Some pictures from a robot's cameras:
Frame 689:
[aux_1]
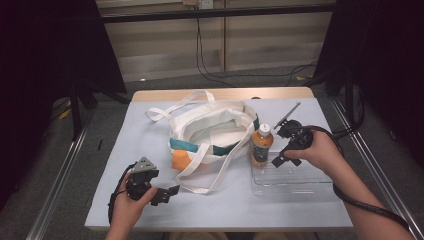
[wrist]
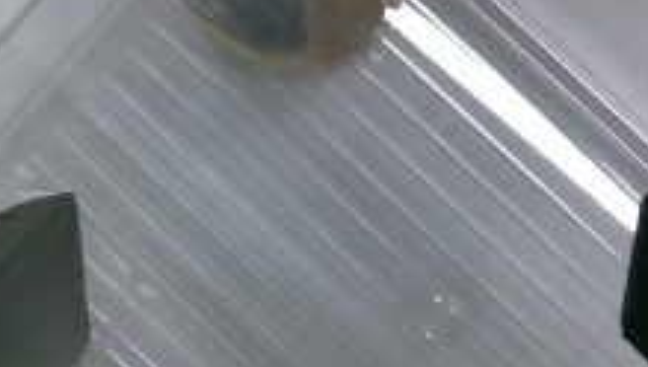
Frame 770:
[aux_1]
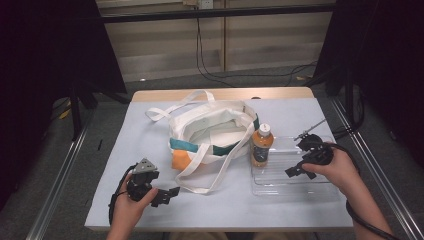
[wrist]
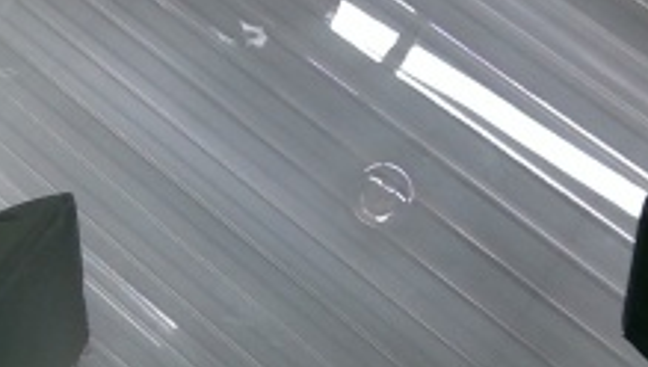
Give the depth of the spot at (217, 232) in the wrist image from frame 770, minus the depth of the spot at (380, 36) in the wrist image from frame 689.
-2.9 centimetres
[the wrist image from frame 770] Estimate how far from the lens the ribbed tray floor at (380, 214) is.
14.7 centimetres
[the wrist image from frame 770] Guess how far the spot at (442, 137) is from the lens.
14.7 centimetres
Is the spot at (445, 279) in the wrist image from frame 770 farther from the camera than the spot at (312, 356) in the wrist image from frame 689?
No
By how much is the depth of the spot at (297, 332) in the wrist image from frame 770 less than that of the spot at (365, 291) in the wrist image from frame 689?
3.6 centimetres
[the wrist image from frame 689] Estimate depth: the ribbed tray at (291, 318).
18.5 centimetres
